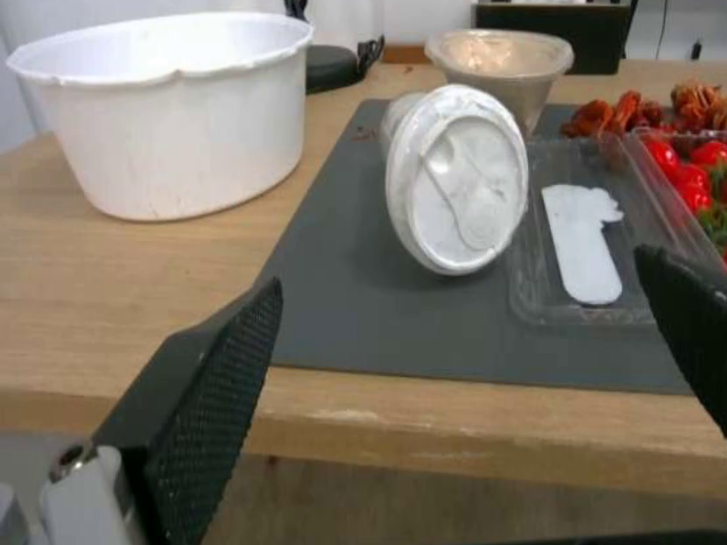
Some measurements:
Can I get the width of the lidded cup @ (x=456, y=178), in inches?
3.3
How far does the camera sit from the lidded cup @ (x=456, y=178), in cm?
24.3
